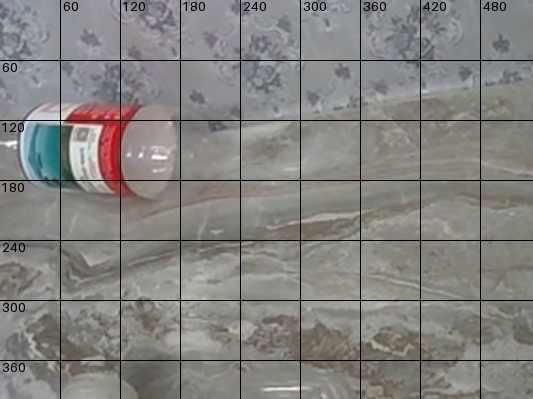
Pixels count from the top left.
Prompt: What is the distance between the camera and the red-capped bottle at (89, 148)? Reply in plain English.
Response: I'd estimate 51.1 centimeters.

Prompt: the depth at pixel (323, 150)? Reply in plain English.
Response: The depth is 52.0 centimeters.

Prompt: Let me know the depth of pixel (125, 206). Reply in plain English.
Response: 54.1 centimeters.

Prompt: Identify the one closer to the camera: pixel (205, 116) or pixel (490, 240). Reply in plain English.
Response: Pretty sure it's pixel (490, 240).

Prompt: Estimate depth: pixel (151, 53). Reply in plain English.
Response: Maybe 56.6 centimeters.

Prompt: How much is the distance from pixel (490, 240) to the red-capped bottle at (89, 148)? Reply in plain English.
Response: Around 27.1 centimeters, point to point.

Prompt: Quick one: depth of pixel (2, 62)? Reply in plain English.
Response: Roughly 59.0 centimeters.

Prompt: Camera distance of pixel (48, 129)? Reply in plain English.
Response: 53.1 centimeters, roughly.

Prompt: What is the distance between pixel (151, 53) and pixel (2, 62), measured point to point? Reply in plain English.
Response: ~11.6 centimeters

